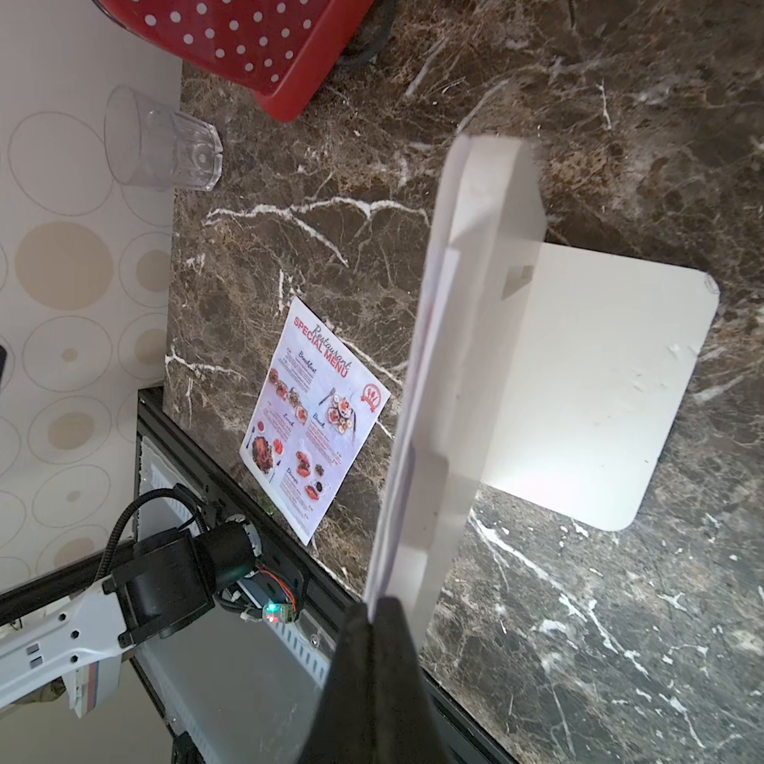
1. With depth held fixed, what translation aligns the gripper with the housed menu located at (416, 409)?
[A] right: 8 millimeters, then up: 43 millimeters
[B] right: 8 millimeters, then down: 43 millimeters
A
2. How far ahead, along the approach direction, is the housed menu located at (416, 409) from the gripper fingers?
14 millimeters
